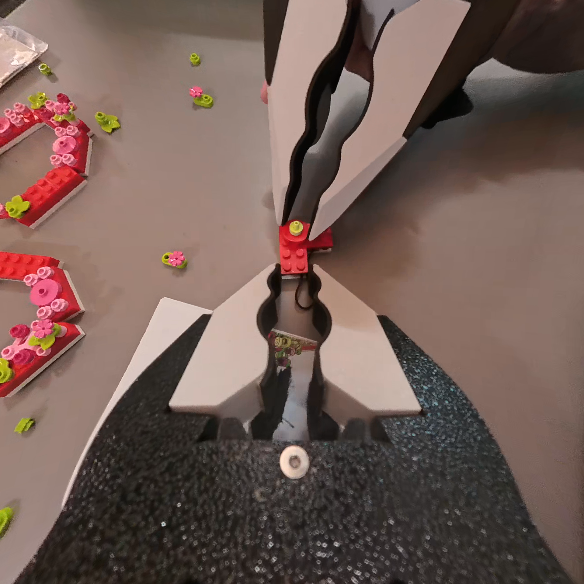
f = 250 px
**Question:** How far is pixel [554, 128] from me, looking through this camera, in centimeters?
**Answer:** It's 17.5 centimeters away.

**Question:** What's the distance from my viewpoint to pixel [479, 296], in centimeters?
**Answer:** Somewhere near 14.6 centimeters.

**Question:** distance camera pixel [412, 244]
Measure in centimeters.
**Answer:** It's roughly 15.6 centimeters from the lens.

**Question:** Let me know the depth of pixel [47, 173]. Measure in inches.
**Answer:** I'd say 6.6 inches.

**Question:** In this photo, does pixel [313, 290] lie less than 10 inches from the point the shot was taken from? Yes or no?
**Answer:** yes

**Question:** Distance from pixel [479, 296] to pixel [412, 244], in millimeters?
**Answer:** Around 49 millimeters, point to point.

